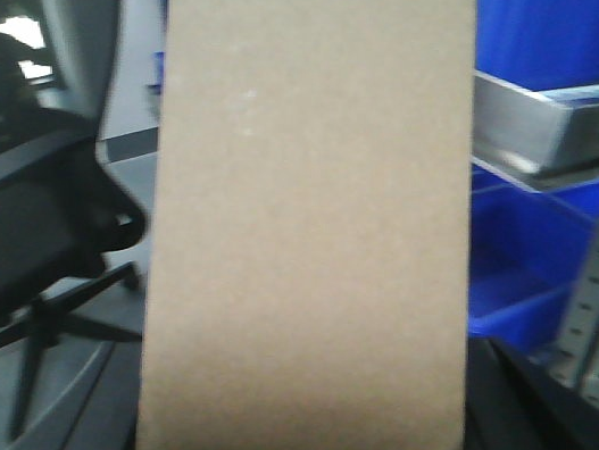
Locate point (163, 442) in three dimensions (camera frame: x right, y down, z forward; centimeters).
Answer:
(-1.9, 3.0, 7.8)

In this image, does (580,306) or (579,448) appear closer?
(579,448)

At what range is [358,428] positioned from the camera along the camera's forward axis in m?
0.08

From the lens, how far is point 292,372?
0.08m

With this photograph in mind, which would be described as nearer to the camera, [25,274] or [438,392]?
[438,392]

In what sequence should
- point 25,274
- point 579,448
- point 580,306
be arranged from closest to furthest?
point 579,448
point 580,306
point 25,274

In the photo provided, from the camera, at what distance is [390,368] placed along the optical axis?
3.13 inches

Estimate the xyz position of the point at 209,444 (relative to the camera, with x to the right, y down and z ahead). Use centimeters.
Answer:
(-1.2, 3.1, 7.8)

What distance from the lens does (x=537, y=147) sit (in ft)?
2.13

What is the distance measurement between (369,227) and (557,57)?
2.417ft

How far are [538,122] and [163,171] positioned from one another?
0.63 meters

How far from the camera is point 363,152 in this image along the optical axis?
0.267 ft

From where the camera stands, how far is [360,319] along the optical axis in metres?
0.08

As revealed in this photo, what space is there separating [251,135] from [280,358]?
3.2 centimetres

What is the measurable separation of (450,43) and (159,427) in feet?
0.23

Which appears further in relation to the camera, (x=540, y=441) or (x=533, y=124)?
(x=533, y=124)

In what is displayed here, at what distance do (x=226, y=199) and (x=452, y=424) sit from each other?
0.04 m

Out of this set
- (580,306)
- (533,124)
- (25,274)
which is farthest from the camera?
(25,274)

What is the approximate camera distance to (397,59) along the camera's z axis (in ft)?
0.27

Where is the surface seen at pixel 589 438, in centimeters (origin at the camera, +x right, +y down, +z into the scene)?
(3.7, 2.7, 7.3)

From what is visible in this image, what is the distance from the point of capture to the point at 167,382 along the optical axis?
0.255 feet

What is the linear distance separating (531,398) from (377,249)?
0.03 metres

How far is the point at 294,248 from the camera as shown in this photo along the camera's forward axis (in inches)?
3.16
